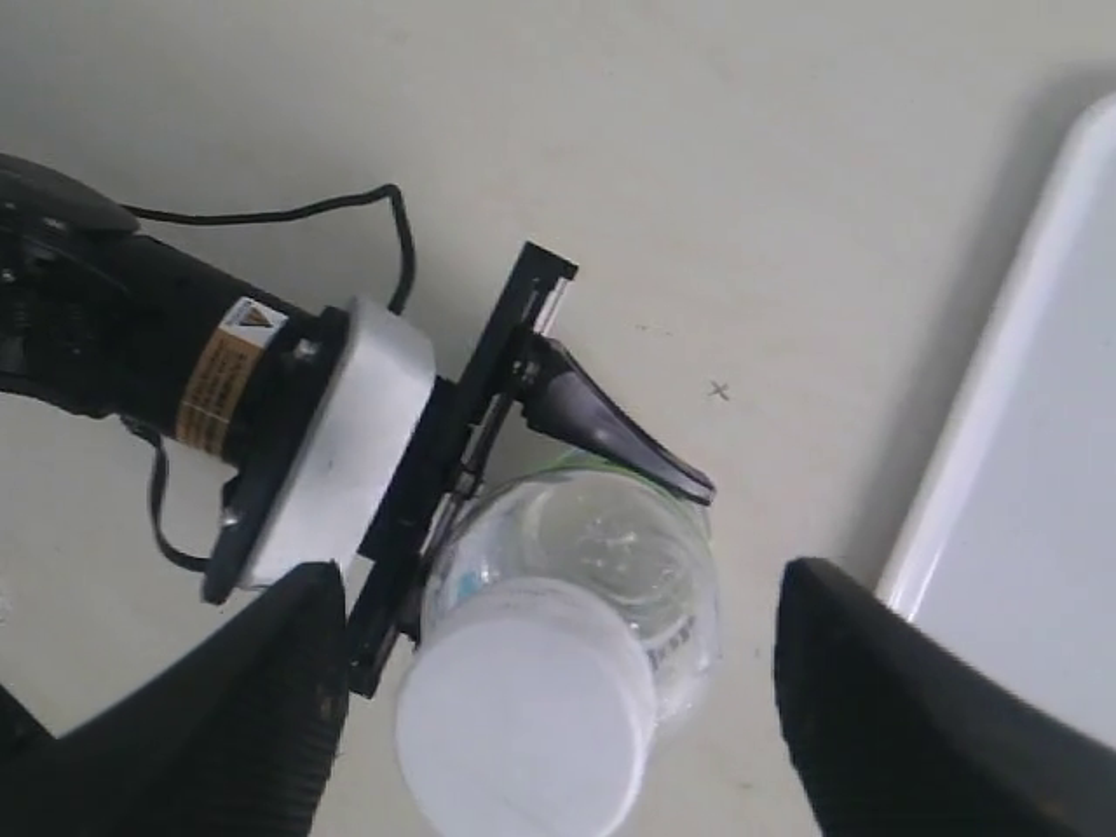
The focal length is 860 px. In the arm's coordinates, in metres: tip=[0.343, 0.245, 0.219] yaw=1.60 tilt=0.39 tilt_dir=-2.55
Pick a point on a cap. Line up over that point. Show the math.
Cap: pixel (525, 708)
Spot straight below the gripper: (583, 596)
Offset right in the image ≈ -0.006 m
Offset up in the image ≈ -0.014 m
Image right, in the arm's axes = (cos(yaw), sin(yaw)) = (cos(1.60), sin(1.60)) = (-0.029, 1.000)
Image up, in the arm's axes = (-sin(yaw), cos(yaw)) = (-1.000, -0.029)
Move = offset right · image right + offset up · image up = -0.006 · (-0.029, 1.000) + (-0.014) · (-1.000, -0.029) = (0.014, -0.006) m
New position = tip + move = (0.343, 0.245) + (0.014, -0.006) = (0.357, 0.239) m
Length of the move = √(0.014² + (-0.006)²) = 0.015 m
Lined up before moving (within 0.02 m)? 0.015 < 0.02, so yes
